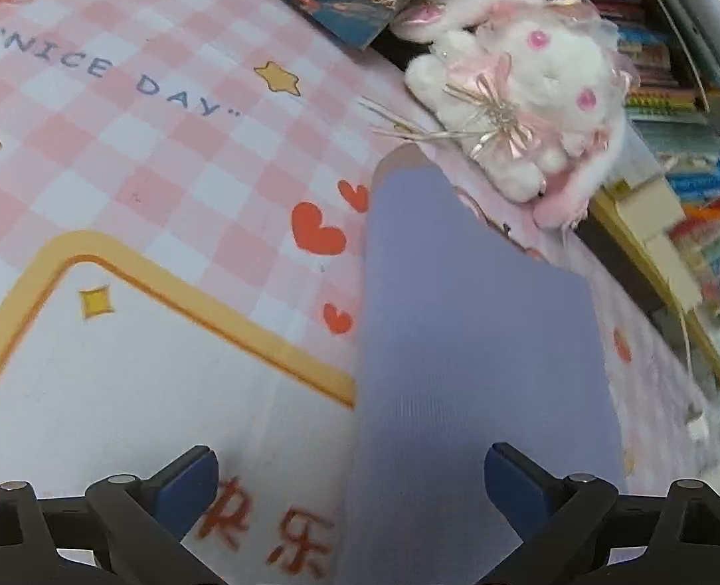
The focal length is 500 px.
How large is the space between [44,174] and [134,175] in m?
0.042

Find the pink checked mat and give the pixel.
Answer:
(18, 94)

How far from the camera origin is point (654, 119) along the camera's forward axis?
0.477 m

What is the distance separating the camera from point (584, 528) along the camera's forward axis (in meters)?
0.074

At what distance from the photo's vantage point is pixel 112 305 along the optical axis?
16.9 centimetres

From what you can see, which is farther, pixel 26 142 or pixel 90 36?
pixel 90 36

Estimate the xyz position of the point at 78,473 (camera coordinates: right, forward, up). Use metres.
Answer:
(-0.091, 0.133, -0.057)

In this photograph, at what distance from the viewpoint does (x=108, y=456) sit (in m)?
0.142

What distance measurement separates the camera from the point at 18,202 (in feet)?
0.528

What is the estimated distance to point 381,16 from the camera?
13.84 inches

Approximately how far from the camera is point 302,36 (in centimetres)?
35.5

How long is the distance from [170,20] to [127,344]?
0.226m

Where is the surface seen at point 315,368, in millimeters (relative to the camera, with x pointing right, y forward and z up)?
(-19, 213, -33)

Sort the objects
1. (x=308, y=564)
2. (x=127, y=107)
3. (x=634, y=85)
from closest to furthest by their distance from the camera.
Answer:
1. (x=308, y=564)
2. (x=127, y=107)
3. (x=634, y=85)

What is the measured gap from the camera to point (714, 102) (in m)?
0.456

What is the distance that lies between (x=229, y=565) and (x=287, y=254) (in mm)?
142

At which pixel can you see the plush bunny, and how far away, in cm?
(531, 87), 35.6 cm

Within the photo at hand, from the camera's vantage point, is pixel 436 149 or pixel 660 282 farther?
pixel 660 282

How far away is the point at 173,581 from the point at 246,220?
0.617 feet
